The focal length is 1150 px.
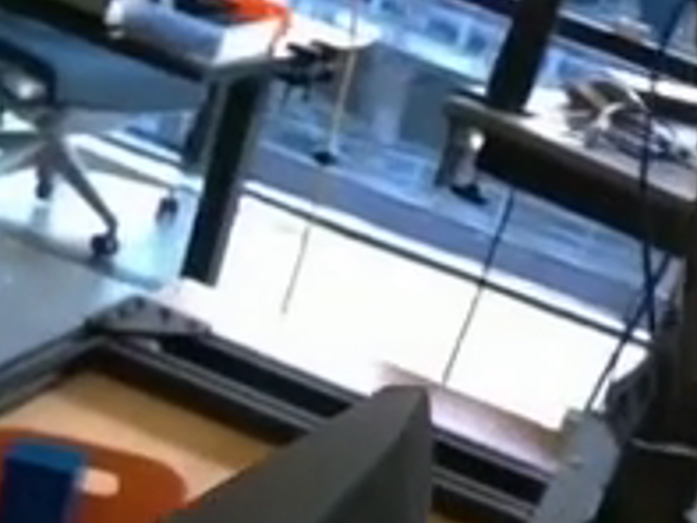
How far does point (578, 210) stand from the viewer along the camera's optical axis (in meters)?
1.16

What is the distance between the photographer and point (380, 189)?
3683 mm

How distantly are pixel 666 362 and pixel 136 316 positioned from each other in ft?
1.22

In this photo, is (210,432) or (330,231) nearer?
(210,432)

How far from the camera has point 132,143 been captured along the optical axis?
3.79 meters

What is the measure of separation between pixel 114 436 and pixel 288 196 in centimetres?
285.8

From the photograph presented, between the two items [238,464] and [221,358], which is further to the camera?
[221,358]

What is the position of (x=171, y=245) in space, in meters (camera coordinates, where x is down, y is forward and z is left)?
(-0.047, 3.416, 0.475)

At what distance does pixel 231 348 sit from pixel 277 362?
0.03m

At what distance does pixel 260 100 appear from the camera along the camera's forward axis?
7.946 ft

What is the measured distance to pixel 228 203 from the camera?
2.54 metres

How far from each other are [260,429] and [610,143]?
1.956 feet

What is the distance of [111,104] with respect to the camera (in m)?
3.19

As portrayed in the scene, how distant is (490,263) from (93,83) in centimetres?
120.8

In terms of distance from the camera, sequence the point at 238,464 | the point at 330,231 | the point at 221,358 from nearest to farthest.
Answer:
the point at 238,464
the point at 221,358
the point at 330,231

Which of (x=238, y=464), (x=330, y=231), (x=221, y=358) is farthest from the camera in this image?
(x=330, y=231)

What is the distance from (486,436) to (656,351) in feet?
0.55

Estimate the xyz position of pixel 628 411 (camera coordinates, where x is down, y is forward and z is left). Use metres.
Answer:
(0.096, 0.710, -0.177)

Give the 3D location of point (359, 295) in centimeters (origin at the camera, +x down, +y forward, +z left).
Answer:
(8.9, 315.3, -4.1)

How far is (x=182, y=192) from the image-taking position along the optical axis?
3698 millimetres

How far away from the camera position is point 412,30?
3.60 m

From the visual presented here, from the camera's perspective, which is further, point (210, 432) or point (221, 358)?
point (221, 358)

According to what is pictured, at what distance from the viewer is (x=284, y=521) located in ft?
0.26
